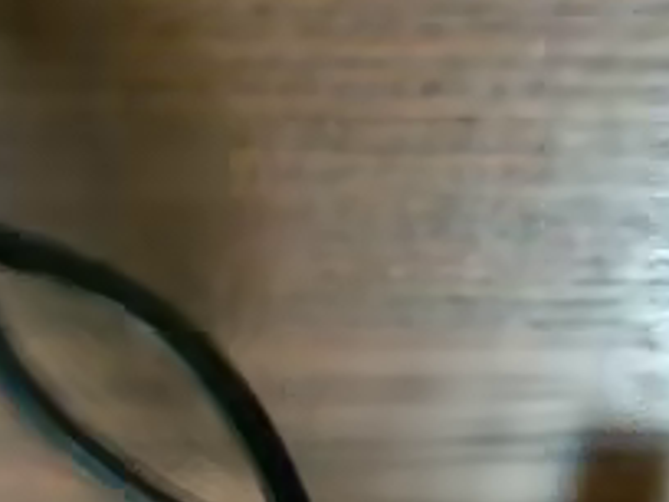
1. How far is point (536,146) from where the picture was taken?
About 9.7 cm.
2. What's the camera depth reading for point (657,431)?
About 11.6 cm.
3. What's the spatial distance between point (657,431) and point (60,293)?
About 6.5 cm.
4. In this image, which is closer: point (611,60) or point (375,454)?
Point (611,60).
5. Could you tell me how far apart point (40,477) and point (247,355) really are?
About 3.1 cm.
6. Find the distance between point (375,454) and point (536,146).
About 4.1 cm.
